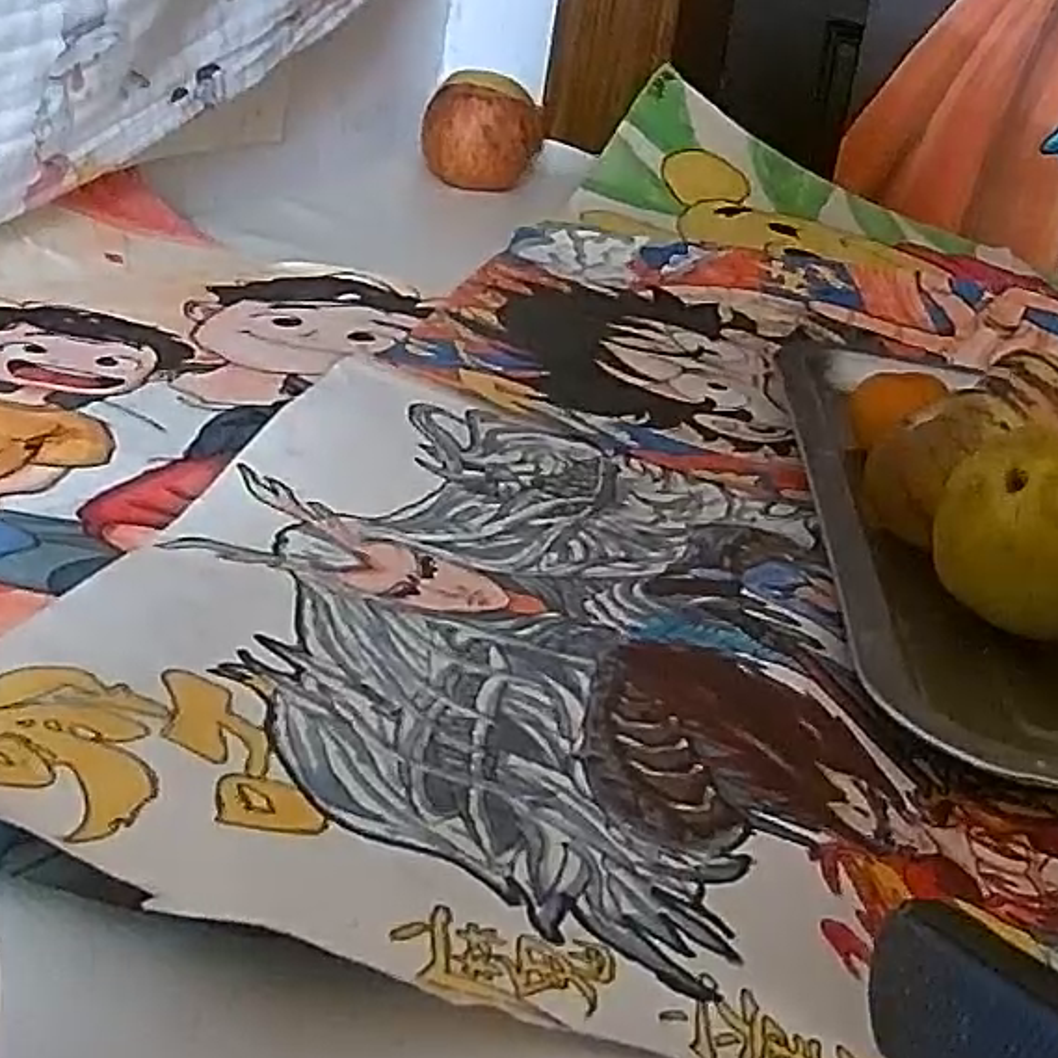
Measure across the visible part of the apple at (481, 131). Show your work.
True span ≈ 6.7 cm
Edge pixels: (421, 127), (543, 136)
Span in the image = √((543 − 421)² + (136 − 127)²) = 122 px
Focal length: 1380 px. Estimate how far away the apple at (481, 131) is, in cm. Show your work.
Depth = focal length × true span / span in the image = 1380 × 6.7 / 122 = 75.8 cm
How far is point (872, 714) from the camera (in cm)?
28.1
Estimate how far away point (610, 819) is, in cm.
21.9
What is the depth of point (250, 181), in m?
0.635
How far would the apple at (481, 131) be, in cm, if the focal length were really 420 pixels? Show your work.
Depth = focal length × true span / span in the image = 420 × 6.7 / 122 = 23.1 cm
